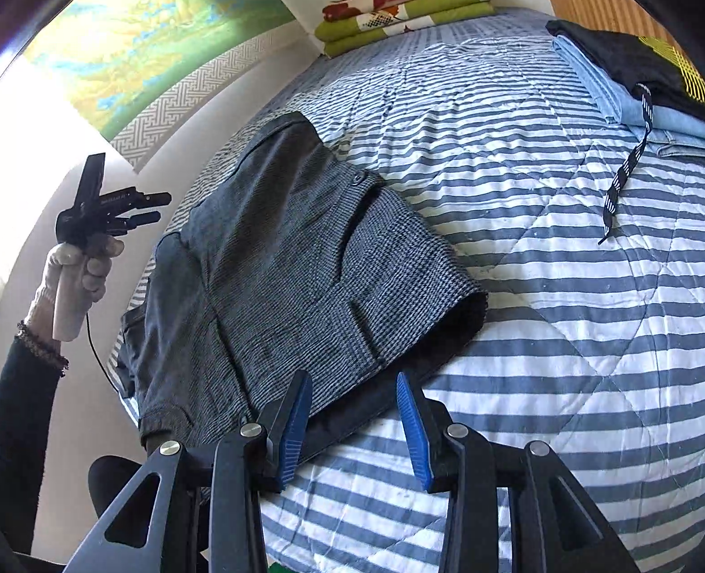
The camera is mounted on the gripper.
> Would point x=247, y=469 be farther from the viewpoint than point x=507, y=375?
no
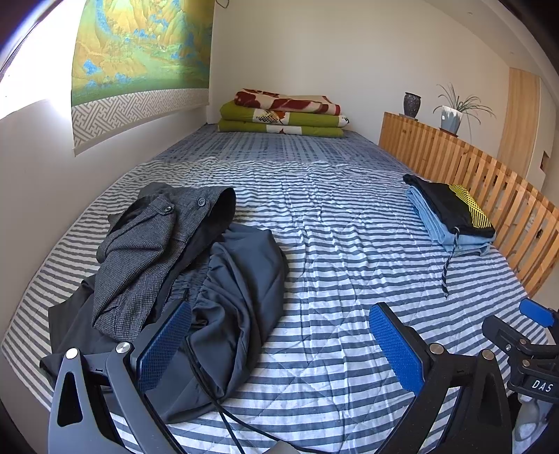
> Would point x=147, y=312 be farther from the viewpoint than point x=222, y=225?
no
